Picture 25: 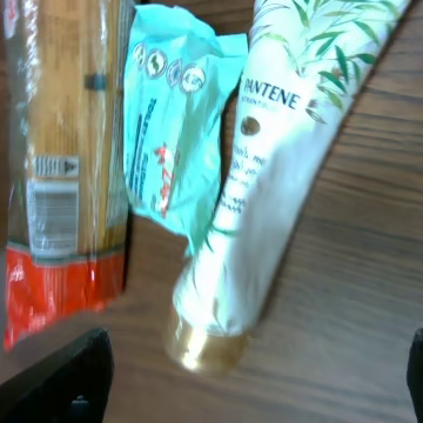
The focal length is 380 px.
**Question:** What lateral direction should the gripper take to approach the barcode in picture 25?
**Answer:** left

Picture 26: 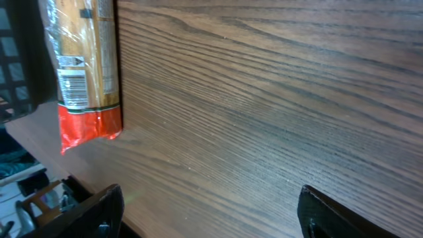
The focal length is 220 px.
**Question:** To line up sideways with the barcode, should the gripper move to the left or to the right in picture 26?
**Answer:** left

